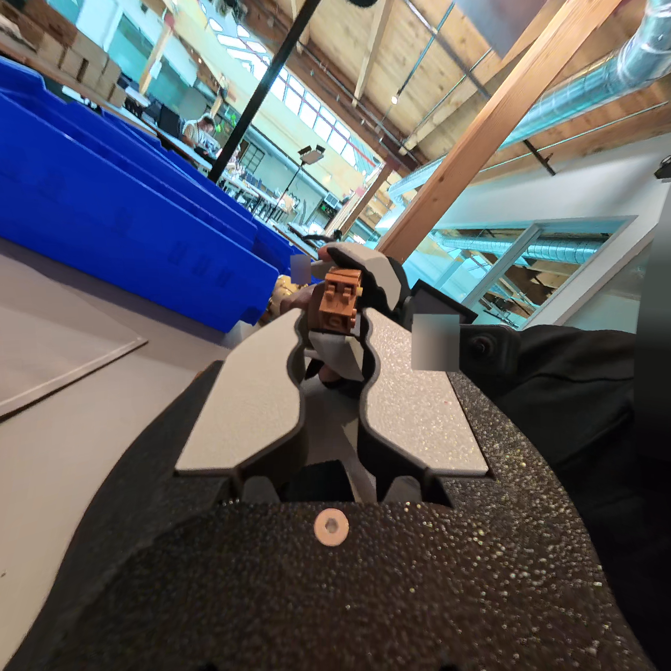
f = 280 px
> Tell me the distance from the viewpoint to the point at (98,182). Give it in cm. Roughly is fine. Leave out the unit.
22
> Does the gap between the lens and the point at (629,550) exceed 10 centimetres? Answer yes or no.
yes
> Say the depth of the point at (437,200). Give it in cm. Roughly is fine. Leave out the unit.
165
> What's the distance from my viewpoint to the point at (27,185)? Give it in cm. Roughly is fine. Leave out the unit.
21
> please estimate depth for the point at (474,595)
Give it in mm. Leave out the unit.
42
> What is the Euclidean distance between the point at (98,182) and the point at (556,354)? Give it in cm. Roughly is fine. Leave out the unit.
49
